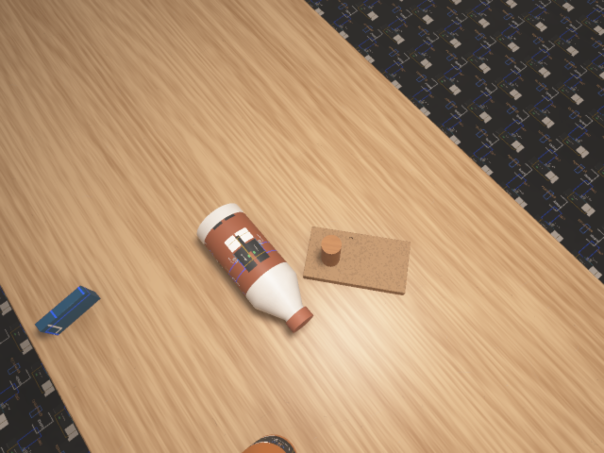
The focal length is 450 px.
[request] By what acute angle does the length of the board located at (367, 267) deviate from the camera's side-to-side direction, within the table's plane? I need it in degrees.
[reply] 10°.
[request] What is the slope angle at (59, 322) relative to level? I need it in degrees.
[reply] 89°.
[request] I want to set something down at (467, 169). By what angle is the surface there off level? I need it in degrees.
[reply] 0°.
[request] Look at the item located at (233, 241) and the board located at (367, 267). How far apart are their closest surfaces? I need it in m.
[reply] 0.010 meters.
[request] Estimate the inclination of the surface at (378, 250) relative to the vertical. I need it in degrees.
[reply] 90°.
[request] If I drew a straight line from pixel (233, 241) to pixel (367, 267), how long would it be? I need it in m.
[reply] 0.161 meters.
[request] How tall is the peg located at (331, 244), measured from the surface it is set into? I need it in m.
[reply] 0.053 meters.
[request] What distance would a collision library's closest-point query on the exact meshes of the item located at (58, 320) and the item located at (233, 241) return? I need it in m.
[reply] 0.140 meters.
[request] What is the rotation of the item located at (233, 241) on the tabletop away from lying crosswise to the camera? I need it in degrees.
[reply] 50°.
